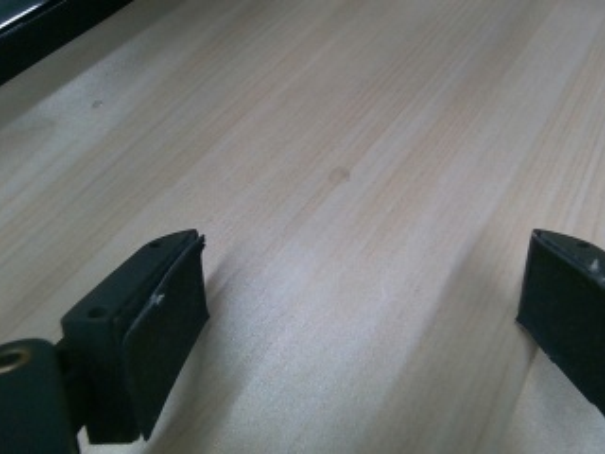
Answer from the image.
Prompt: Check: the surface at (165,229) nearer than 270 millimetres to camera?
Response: Yes

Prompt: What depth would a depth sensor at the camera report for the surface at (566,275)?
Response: About 73 millimetres

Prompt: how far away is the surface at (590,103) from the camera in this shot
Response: About 132 millimetres

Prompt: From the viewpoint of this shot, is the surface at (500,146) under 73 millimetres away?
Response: No

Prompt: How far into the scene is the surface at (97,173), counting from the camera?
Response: About 125 millimetres

